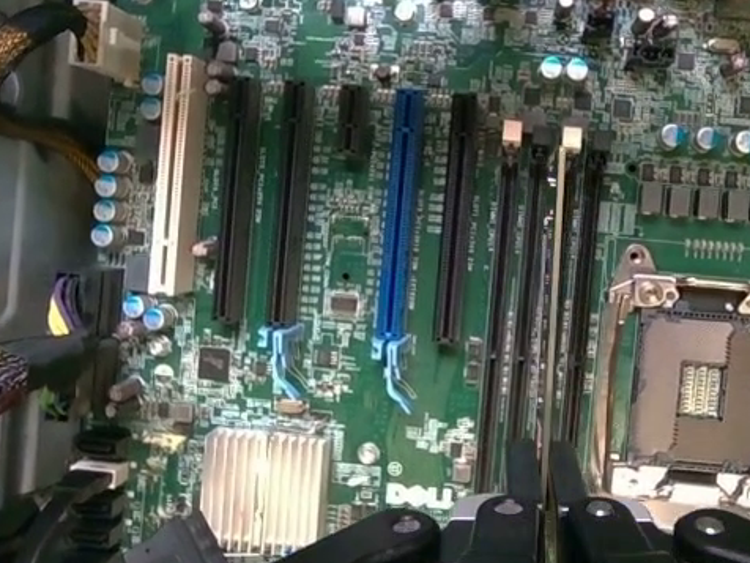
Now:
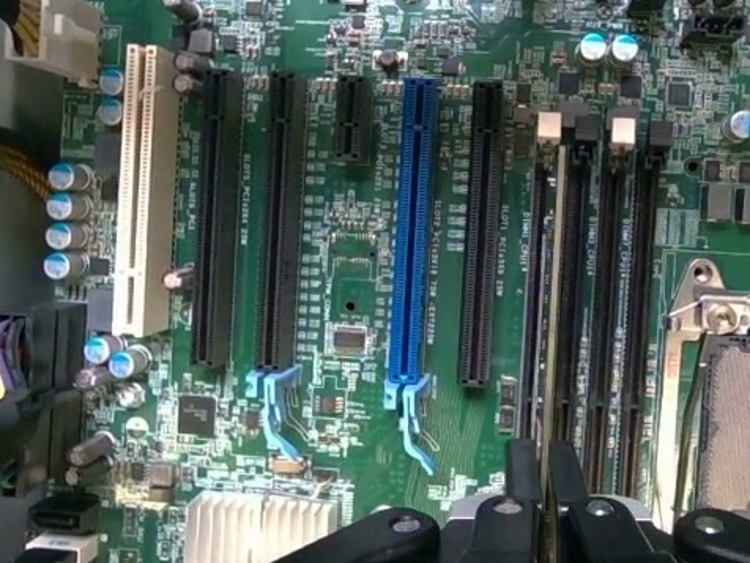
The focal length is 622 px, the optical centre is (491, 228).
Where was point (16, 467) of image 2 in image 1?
[69, 398]
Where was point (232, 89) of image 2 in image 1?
[253, 93]
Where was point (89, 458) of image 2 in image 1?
[124, 396]
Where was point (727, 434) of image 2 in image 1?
[653, 389]
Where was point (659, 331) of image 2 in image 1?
[600, 304]
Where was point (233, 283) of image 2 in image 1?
[249, 254]
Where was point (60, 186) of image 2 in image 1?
[107, 169]
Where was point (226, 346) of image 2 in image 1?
[241, 306]
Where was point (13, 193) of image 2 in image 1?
[67, 174]
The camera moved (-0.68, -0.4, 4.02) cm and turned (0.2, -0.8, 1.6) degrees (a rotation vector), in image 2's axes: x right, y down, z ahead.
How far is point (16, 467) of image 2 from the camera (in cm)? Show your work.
Same point in image 1: (69, 398)
Lens distortion: small
Without the rotation = (69, 398) rotated by (-0.2, 0.8, -1.6) degrees = (86, 410)
Shift in x = 86 - 16 = 70 px
Pixels from centre = 86 - 491 = -405 px
Depth = (focal length * move right - pixels from centre * move ahead) / shift = (622 * (-0.68) - (-405) * 4.02) / 70 = (-422.96 - (-1628.1)) / 70 = 1205.14 / 70 = 17.2 cm
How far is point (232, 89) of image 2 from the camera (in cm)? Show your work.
Same point in image 1: (253, 93)
Lens distortion: small
Without the rotation = (253, 93) rotated by (-0.2, 0.8, -1.6) degrees = (259, 103)
Shift in x = 259 - 232 = 27 px
Pixels from centre = 259 - 491 = -232 px
Depth = (focal length * move right - pixels from centre * move ahead) / shift = (622 * (-0.68) - (-232) * 4.02) / 27 = (-422.96 - (-932.64)) / 27 = 509.68 / 27 = 18.9 cm
